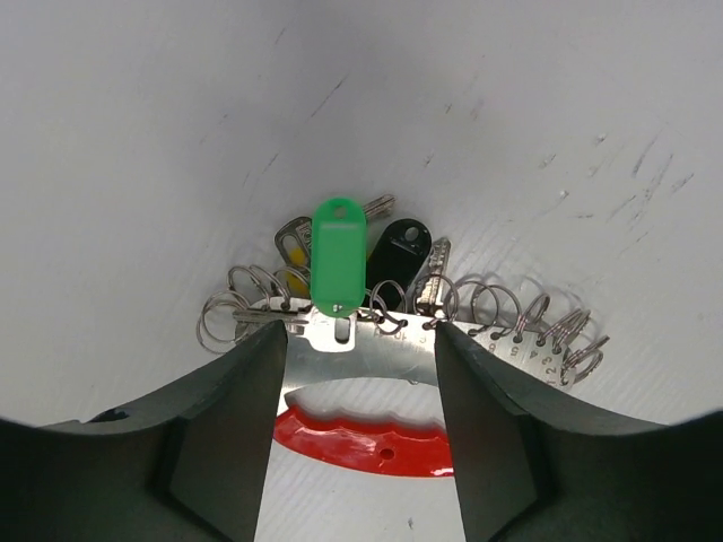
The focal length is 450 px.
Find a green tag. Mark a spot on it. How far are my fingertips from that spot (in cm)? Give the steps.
Where the fingertips would meet: pixel (359, 329), depth ≈ 14.9 cm
Green tag: pixel (340, 220), depth ≈ 17.6 cm
Forward = object depth - fingertip depth = 17.6 - 14.9 = 2.7 cm
Right of the fingertips ≈ -0.8 cm
Down from the fingertips ≈ -4.0 cm
Straight-line distance = √(forward² + right² + down²) = √(2.7² + (-0.8)² + (-4.0)²) = 4.9 cm
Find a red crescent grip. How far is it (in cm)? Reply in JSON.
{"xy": [377, 448], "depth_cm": 20.9}
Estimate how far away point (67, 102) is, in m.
0.164
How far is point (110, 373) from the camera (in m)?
0.198
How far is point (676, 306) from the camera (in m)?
0.189
